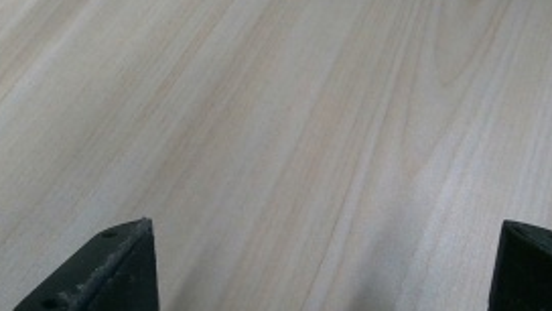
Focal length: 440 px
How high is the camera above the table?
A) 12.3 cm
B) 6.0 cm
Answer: A)
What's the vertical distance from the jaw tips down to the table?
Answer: 1.6 cm
